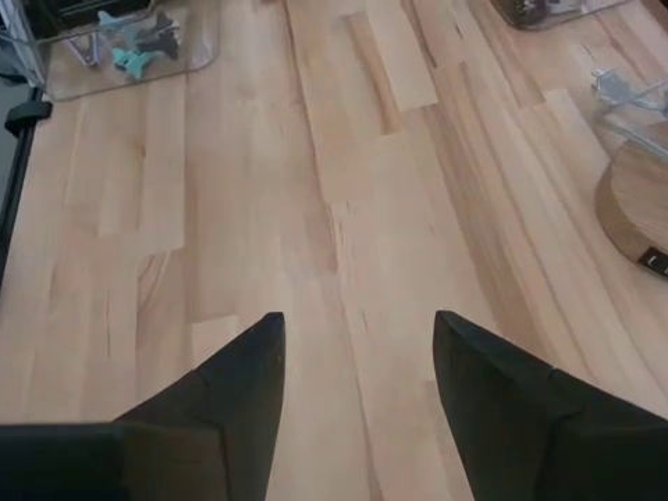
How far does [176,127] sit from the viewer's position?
508 millimetres

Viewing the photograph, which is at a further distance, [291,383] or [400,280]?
[400,280]

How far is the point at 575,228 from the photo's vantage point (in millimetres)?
378

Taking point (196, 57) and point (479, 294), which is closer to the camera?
point (479, 294)

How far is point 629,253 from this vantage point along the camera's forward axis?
13.93 inches

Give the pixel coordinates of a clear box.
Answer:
[88, 77]

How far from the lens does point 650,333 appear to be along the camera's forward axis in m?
0.331

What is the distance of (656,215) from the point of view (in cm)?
33.9

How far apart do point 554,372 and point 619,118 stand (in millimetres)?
439

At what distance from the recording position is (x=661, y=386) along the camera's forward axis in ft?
1.030

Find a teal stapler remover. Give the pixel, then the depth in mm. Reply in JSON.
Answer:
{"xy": [138, 56], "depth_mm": 546}

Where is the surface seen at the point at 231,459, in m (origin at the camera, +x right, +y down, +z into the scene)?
(-0.014, 0.028, 0.060)

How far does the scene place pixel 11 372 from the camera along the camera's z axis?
0.391m

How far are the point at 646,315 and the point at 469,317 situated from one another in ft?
0.414

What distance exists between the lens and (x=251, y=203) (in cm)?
44.0

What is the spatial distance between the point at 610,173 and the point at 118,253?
1.450ft

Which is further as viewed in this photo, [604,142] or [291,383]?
[604,142]

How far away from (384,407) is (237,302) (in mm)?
152

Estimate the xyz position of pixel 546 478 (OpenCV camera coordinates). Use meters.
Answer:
(0.030, 0.032, 0.064)
